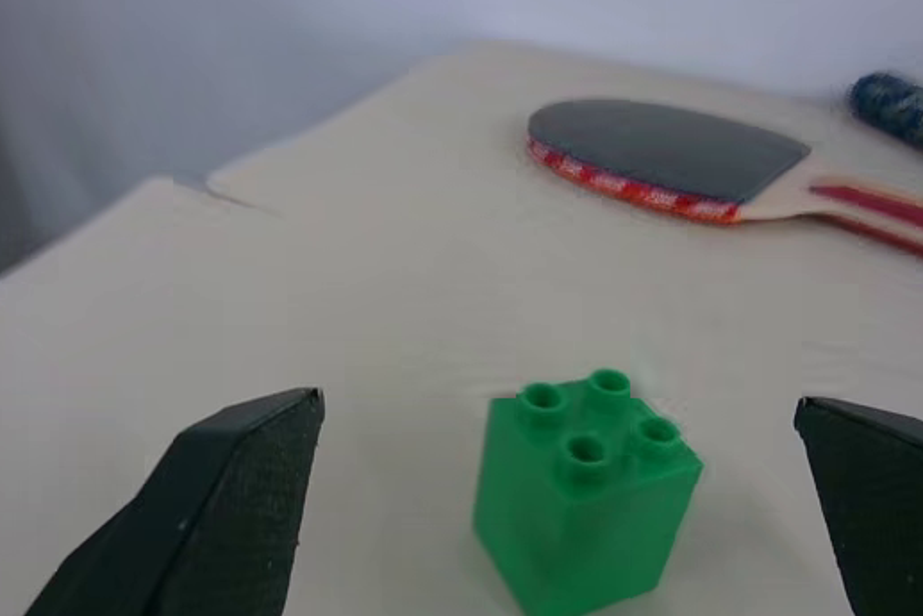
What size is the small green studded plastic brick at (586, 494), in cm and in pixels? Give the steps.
Real size ≈ 4.8 cm
Edges: (544, 382), (626, 597)
Size in pixels = √((626 - 544)² + (597 - 382)²) = 230 px
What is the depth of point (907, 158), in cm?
50.3
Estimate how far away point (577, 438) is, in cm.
12.6
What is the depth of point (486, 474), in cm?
14.8
